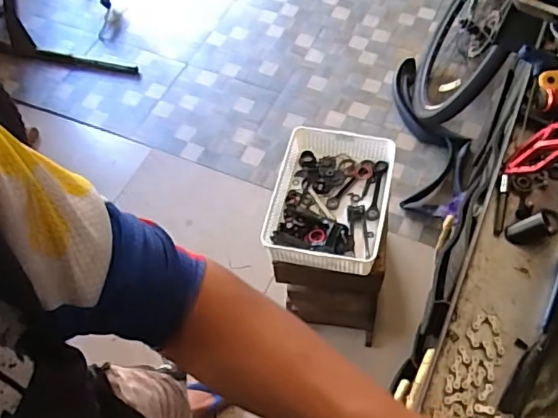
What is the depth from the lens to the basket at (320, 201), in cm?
118.8
